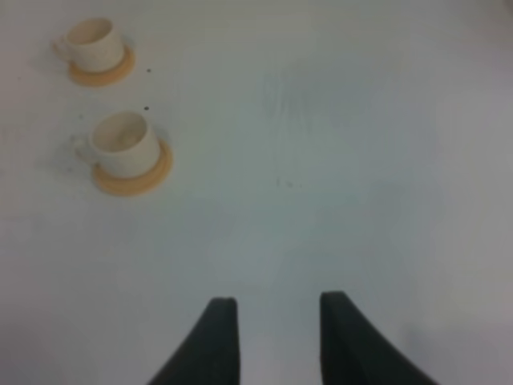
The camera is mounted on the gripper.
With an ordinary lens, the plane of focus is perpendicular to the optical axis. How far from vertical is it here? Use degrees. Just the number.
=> 52
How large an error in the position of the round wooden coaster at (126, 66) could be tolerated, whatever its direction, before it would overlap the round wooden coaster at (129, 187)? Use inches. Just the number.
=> 5
